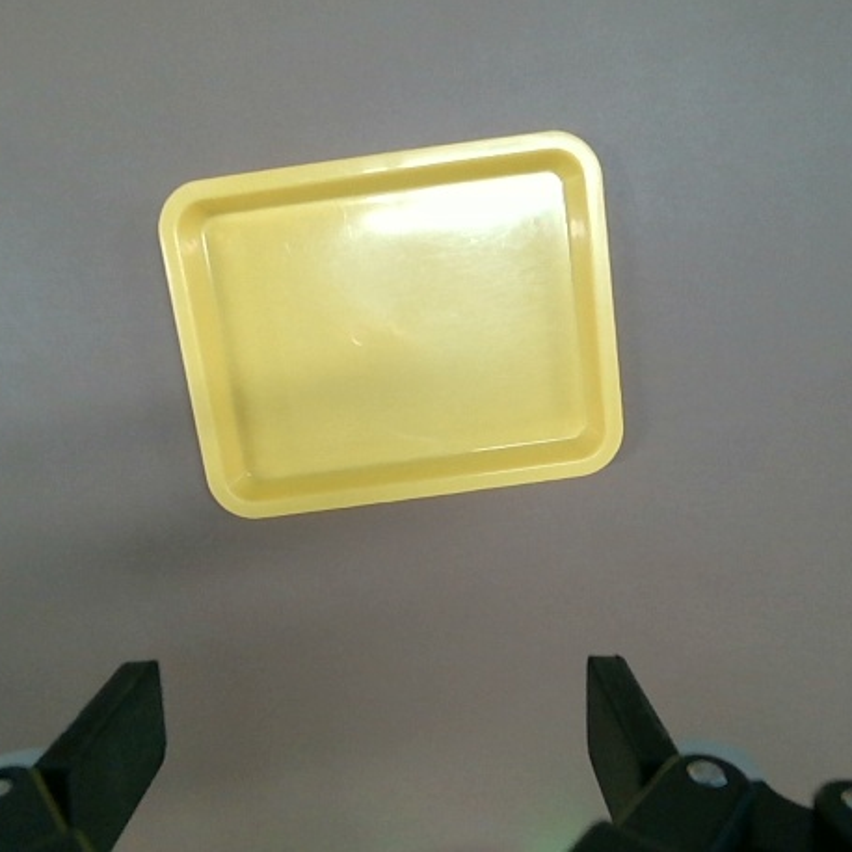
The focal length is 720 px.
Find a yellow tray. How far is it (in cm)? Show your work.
Pixel: (402, 350)
Opposite edges: (183, 355), (612, 298)
Size in pixels = √((612 - 183)² + (355 - 298)²) = 433 px
Actual size ≈ 33.4 cm
Depth = focal length × actual size / size in pixels = 720 × 33.4 / 433 = 55.5 cm
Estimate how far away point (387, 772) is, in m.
0.65
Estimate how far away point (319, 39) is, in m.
0.54
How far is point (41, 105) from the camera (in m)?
0.55
